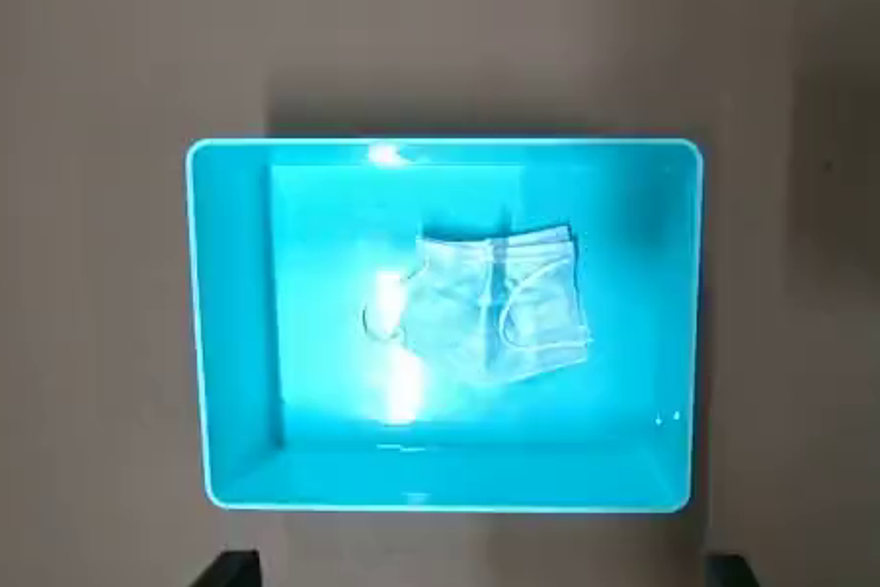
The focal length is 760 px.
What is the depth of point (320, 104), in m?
0.560
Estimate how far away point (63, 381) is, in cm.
59.2
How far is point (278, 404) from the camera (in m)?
0.592
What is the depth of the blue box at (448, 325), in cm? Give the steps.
True size: about 32.5 cm
Edge pixels: (194, 325), (699, 325)
Apparent size = 699 - 194 = 505 px
Distance = focal length * true size / apparent size = 760 * 32.5 / 505 = 48.9 cm
